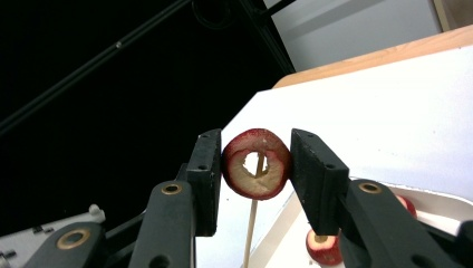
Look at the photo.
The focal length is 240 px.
Side to side, the width of the fruit at <258, 187> is about 2.5 cm.
The photo places the fruit at <258, 187> at a depth of 8.3 cm.
